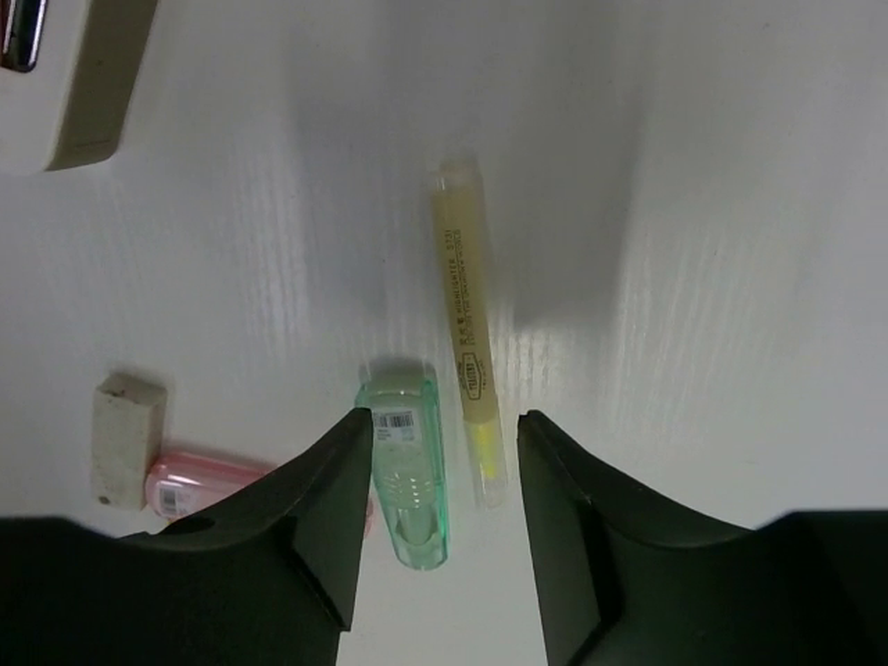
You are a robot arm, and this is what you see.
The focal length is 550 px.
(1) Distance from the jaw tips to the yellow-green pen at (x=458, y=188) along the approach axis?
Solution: Approximately 5.4cm
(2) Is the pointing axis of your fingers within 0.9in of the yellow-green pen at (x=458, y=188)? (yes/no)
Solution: No
